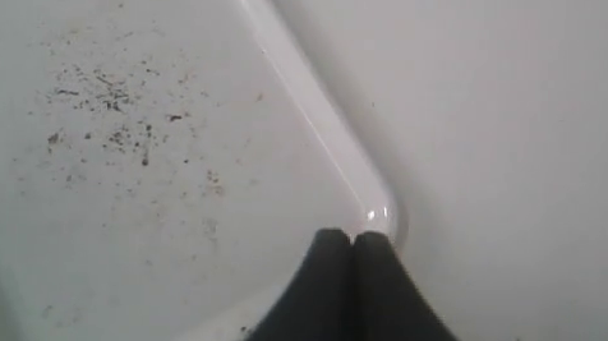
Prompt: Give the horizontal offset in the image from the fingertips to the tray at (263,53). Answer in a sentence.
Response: The left-right offset of the tray at (263,53) with respect to the end effector is 4.5 cm to the left.

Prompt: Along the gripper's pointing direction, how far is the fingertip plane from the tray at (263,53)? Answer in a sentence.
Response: The approach depth from the fingertips to the tray at (263,53) is about 23.6 cm.

